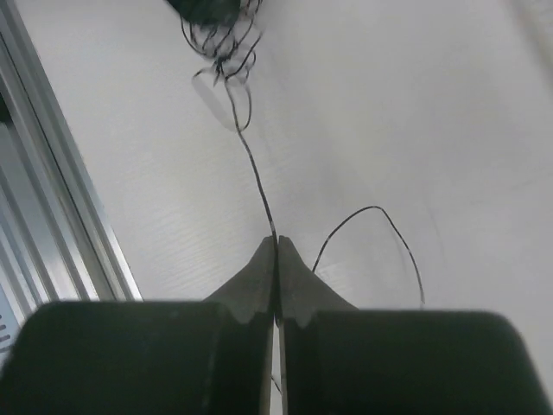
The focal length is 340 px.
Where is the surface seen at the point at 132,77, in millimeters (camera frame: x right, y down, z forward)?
(-132, -122, 304)

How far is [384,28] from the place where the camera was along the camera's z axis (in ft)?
0.950

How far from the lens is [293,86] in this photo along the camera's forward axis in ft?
0.974

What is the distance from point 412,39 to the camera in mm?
289

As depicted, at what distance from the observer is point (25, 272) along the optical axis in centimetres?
32.3

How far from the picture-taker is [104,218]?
31.5 cm

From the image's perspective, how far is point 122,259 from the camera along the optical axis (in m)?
0.317

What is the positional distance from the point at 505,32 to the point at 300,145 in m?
0.199

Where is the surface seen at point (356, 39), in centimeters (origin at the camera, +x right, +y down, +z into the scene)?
(6.9, -15.0, 29.1)

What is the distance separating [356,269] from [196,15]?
10.48 inches

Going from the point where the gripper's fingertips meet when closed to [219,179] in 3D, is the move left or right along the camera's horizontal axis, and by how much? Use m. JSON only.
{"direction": "left", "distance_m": 0.052}

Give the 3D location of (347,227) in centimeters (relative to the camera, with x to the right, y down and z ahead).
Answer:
(6.3, 1.4, 30.2)

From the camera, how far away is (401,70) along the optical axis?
0.955ft

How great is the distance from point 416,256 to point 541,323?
0.416 feet

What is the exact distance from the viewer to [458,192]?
0.968 feet

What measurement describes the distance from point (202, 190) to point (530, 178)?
289 mm

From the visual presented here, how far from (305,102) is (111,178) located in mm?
192

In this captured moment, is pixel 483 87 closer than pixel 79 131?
Yes

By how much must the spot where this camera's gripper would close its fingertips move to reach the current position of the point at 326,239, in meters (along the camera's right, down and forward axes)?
(0.045, 0.007, 0.155)

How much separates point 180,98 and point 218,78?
3.9 cm

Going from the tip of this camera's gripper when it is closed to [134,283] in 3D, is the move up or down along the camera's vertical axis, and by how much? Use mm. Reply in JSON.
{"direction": "down", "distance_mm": 50}

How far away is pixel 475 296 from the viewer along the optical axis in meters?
0.300

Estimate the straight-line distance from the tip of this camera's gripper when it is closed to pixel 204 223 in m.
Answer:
0.173
